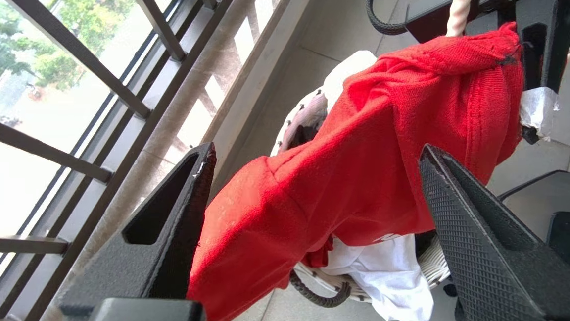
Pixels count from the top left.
> Who's farther from the camera here, the point at column 550, row 219 or the point at column 309, row 47?
1) the point at column 309, row 47
2) the point at column 550, row 219
1
> Estimate the camera's range to the point at column 296, row 65.
1) 208.9 cm
2) 100.5 cm
2
> Say the depth of the point at column 208, row 50.
1) 69.2 cm
2) 48.9 cm
3) 98.0 cm
4) 138.7 cm
1
> closer one? the point at column 335, row 264 / the point at column 332, row 318
1) the point at column 332, row 318
2) the point at column 335, row 264
2
